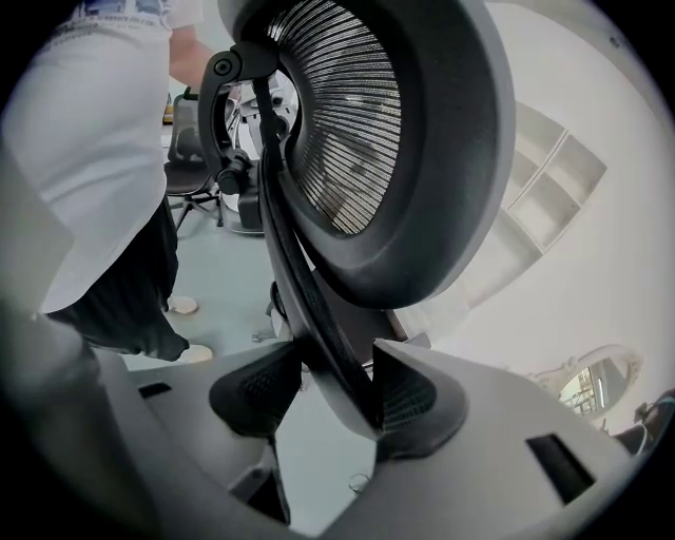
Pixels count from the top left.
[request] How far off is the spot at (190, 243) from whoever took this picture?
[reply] 39.5 in
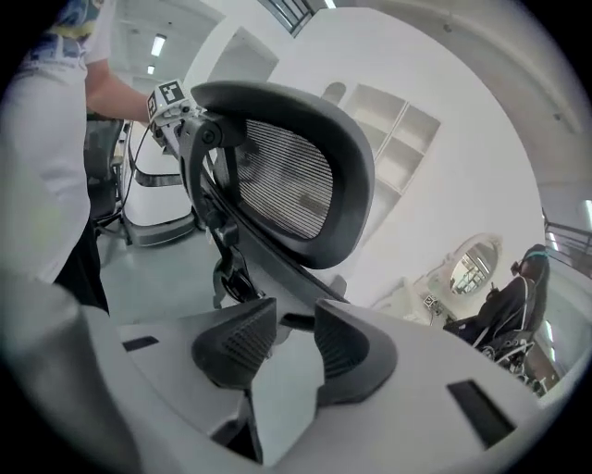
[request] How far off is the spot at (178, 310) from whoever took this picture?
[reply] 27.5 in
